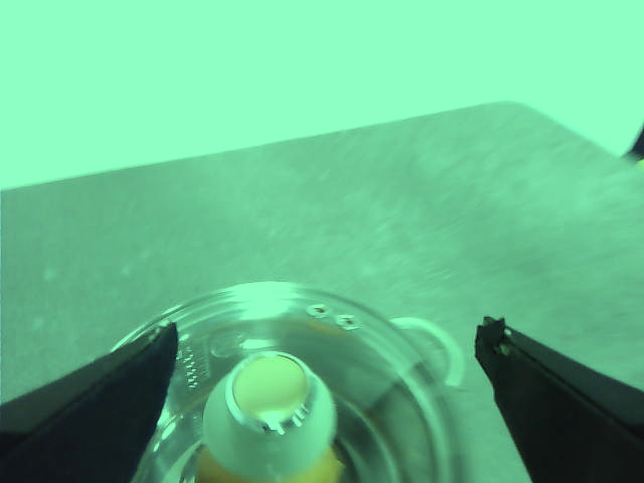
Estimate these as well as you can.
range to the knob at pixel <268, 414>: 0.220 metres
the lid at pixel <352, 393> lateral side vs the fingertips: right
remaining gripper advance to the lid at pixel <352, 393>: 0.183 metres
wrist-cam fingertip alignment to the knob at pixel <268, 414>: left by 0.029 metres / down by 0.083 metres
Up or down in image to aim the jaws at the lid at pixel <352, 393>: down
